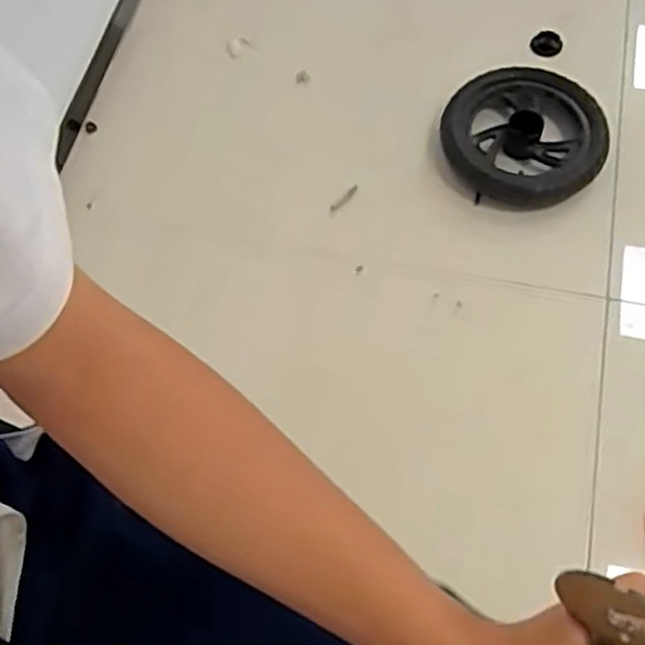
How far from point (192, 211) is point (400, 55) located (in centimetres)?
57.6

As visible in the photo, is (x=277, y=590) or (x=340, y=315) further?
(x=340, y=315)

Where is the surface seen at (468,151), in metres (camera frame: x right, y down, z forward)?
(0.240, -0.282, 1.234)

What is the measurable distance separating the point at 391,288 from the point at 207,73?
0.583m

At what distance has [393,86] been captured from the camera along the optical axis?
4.588ft

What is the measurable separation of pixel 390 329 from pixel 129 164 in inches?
19.31

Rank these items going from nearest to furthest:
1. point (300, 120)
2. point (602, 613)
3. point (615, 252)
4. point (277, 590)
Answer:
point (602, 613), point (277, 590), point (615, 252), point (300, 120)

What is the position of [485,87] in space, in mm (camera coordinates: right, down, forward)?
(277, -399, 1272)

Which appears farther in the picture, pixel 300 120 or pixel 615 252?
pixel 300 120

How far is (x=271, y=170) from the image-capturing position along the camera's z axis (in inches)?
49.55

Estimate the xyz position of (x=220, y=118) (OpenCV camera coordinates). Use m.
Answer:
(-0.179, -0.359, 1.310)

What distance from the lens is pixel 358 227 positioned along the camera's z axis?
119.9 centimetres

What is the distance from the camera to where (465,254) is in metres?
1.180

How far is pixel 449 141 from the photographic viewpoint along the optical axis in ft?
4.030

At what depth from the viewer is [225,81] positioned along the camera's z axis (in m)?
1.399

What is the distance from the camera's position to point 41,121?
1.129ft

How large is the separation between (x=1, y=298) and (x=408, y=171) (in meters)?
1.032

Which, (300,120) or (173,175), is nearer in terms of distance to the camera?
(173,175)

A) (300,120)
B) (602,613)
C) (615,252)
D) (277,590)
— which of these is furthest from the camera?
(300,120)

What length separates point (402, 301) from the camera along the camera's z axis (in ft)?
3.784

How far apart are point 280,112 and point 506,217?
44.9 cm

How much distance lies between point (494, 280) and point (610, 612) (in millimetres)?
921

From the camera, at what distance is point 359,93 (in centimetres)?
139.5
